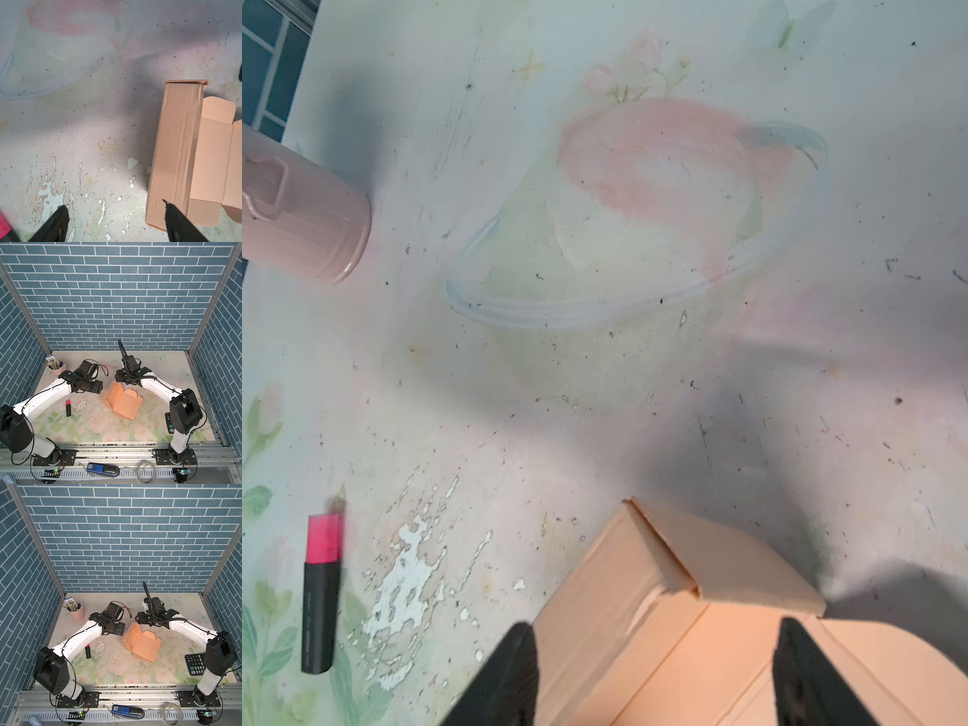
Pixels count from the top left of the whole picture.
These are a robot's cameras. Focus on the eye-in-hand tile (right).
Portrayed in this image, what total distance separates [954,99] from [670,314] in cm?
17.6

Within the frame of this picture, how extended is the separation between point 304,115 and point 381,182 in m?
0.181

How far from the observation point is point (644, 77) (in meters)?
0.320

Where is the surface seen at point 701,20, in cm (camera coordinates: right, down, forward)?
(6.5, -21.1, 30.6)

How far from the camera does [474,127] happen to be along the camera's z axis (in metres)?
0.394

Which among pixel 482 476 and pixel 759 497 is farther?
pixel 482 476

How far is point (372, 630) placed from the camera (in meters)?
0.342

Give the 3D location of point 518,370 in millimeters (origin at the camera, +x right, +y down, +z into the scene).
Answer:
(-58, 6, 324)

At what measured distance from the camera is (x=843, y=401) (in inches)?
8.66

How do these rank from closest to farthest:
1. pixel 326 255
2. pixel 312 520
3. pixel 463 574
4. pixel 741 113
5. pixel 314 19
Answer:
pixel 741 113
pixel 463 574
pixel 312 520
pixel 326 255
pixel 314 19

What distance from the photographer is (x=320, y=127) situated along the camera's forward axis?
51.4 centimetres

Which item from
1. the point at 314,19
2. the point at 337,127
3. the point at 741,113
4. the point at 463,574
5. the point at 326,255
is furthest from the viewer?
the point at 314,19

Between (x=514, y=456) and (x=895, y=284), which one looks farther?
(x=514, y=456)

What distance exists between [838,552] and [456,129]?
40.6 centimetres

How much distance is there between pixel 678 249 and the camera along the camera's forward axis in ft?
0.923

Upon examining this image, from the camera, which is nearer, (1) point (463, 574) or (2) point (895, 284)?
(2) point (895, 284)

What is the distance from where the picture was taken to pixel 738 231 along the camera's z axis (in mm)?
264

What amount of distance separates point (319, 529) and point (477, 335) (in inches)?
7.43

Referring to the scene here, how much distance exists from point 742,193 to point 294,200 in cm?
34.2

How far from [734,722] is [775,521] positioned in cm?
9.0

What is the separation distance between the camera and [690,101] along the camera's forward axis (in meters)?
0.298

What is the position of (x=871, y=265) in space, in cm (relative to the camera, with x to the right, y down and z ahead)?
(13.7, -4.6, 22.6)

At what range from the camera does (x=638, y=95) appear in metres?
0.319
